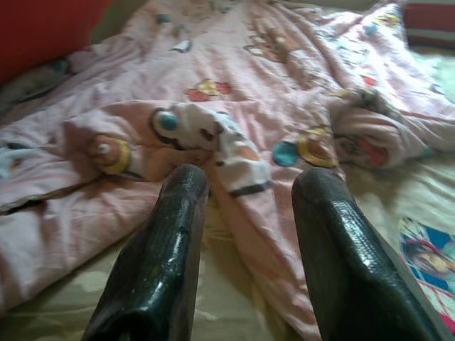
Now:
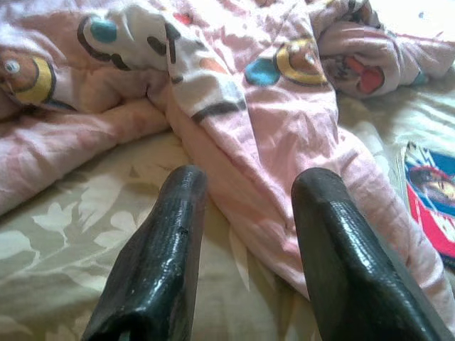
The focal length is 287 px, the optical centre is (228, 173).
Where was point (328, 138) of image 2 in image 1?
hidden
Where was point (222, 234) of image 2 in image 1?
[247, 286]
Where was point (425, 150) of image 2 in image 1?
[419, 224]
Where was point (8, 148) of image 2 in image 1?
[98, 208]
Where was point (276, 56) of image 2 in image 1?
[297, 141]
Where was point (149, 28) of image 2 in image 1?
[202, 122]
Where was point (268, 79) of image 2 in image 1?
[289, 161]
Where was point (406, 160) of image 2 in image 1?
[402, 233]
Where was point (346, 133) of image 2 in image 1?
hidden
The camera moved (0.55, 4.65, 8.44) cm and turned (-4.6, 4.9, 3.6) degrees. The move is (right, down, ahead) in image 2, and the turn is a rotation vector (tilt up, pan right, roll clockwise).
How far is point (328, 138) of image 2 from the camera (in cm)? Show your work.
Same point in image 1: hidden, so can't triangulate
Estimated depth ≈ 25.1 cm
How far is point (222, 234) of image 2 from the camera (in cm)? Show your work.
Same point in image 1: (247, 286)
Lens distortion: small
Without the rotation = (247, 286) rotated by (4.6, -4.9, -3.6) degrees = (228, 259)
Parallax in y = 259 - 234 = 25 px
Pixels from centre = 259 - 173 = 86 px
Depth = (focal length × move down - pixels from centre × move ahead) / parallax = (287 × 4.65 - 86 × 8.44) / 25 = (1334.55 - 725.84) / 25 = 608.71 / 25 = 24.3 cm
